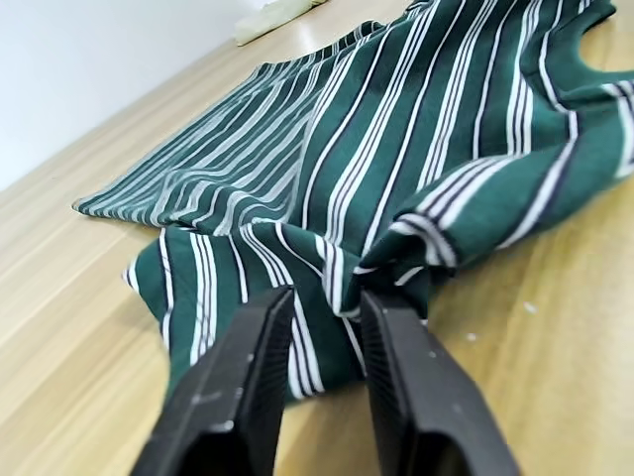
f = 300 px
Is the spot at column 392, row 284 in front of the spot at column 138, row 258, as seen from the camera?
Yes.
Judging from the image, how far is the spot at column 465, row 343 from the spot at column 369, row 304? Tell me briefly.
Around 4.6 cm.
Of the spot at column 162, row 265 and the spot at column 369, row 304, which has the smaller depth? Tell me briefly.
the spot at column 369, row 304
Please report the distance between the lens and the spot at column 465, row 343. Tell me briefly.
Estimated at 10.2 cm.
